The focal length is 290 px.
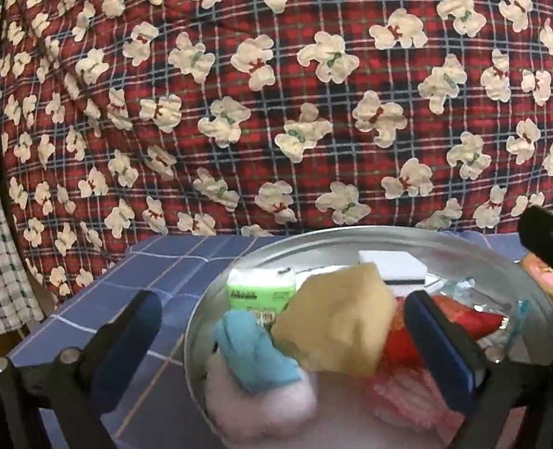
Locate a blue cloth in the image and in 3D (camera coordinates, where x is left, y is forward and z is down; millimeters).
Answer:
[257,356], at (11, 157, 77)

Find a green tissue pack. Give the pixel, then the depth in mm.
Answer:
(259, 289), 202 mm

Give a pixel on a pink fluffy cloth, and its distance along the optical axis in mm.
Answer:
[261, 404], 140 mm

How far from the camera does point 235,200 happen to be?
44.7 centimetres

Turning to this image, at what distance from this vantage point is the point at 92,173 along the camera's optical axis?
20.04 inches

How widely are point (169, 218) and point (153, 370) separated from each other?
1.103 ft

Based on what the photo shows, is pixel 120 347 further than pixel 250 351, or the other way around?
pixel 250 351

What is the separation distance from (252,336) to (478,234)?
15.02 inches

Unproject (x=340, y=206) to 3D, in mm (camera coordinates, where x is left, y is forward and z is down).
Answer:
(-91, 411, -25)

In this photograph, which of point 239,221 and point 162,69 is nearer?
point 162,69

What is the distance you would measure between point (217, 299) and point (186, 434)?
0.105m

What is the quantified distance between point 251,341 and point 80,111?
554 millimetres

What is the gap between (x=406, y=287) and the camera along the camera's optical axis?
0.740ft

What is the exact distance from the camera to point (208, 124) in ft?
1.271

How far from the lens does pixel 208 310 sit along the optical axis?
199mm

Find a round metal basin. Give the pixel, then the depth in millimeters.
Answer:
(457, 249), 250 millimeters

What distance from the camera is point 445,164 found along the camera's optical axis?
1.161 feet

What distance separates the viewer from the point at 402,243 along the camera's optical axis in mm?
292

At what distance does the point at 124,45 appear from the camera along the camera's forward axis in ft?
1.179

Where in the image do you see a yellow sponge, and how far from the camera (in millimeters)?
(338, 323), 154 millimeters

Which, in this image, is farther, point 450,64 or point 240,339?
point 450,64

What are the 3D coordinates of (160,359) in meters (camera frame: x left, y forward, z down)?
(0.103, 0.225, 0.121)
